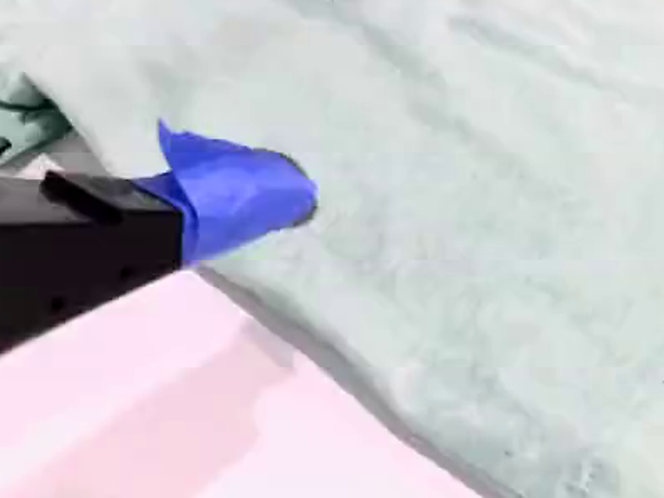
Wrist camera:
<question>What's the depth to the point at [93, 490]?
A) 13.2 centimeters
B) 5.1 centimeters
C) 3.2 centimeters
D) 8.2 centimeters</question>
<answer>A)</answer>
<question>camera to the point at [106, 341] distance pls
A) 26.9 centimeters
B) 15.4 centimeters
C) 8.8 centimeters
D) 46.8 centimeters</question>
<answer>B)</answer>
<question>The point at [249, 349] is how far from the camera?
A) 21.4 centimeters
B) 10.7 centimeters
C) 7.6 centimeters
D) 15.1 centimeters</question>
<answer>D)</answer>
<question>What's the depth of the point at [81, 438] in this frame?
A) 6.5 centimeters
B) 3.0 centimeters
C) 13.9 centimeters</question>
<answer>C)</answer>
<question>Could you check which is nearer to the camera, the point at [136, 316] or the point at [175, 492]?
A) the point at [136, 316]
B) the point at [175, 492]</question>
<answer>B)</answer>
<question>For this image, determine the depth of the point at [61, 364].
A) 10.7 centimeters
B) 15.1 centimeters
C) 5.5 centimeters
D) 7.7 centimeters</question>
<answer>B)</answer>
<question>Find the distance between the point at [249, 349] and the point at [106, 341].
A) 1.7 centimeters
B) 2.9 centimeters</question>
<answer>B)</answer>
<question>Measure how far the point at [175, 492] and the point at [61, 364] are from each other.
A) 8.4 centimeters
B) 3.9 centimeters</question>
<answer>B)</answer>
